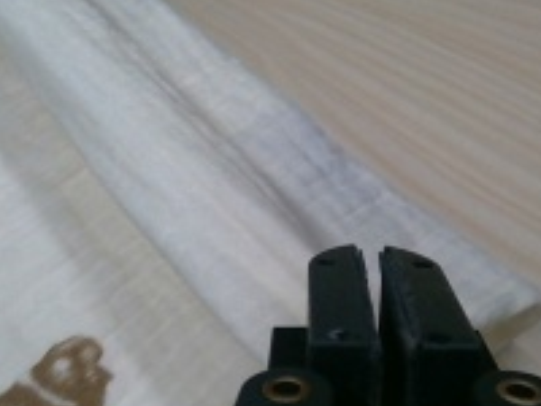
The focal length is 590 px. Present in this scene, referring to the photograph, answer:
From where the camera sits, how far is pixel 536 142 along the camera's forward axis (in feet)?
0.67

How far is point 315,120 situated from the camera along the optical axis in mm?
221

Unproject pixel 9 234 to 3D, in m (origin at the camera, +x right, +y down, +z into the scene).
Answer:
(-0.087, 0.011, 0.204)

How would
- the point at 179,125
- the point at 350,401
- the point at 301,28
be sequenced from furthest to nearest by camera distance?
the point at 301,28, the point at 179,125, the point at 350,401

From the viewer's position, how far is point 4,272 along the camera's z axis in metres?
0.19

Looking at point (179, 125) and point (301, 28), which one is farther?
point (301, 28)

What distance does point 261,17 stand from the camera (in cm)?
26.2

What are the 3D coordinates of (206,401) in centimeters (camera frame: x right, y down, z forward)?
(-1.7, 5.5, 16.0)

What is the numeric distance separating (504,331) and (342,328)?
0.10m

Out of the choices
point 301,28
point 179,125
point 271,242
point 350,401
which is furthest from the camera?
point 301,28

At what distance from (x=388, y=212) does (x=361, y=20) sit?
114 millimetres

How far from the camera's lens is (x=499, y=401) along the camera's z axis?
0.208 feet

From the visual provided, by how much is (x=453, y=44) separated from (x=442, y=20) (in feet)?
0.05

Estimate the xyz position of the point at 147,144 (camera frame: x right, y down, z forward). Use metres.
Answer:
(-0.035, -0.016, 0.175)

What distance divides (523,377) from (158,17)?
0.21 metres

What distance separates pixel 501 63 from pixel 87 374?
188mm

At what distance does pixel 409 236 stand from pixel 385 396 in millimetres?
91

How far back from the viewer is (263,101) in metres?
0.21

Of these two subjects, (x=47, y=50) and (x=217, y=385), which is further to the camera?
(x=47, y=50)

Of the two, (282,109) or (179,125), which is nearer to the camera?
(179,125)

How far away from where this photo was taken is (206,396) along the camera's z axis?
0.16m

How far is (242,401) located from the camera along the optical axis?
0.217ft

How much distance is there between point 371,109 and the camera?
22.2 centimetres
